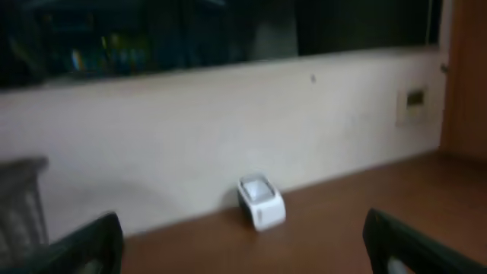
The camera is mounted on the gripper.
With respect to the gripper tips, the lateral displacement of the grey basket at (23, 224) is 0.282 m left.
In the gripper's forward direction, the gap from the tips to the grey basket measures 0.159 m.
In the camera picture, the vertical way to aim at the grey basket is down.
